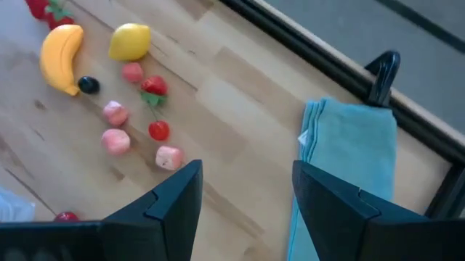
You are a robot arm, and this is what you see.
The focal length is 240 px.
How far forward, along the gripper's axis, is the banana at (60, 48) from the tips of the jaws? About 22.2 centimetres along the axis.
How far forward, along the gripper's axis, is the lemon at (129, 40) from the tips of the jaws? About 22.1 centimetres along the axis.
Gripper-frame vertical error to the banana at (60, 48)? It's 4.7 centimetres up in the gripper's frame.
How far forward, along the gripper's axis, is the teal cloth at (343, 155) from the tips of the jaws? About 17.2 centimetres along the axis.
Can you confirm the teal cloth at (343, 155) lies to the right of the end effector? yes
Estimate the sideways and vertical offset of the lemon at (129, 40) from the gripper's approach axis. It's 13.9 centimetres left and 5.6 centimetres up.
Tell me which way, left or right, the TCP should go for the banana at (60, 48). left
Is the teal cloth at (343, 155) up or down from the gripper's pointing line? It's down.
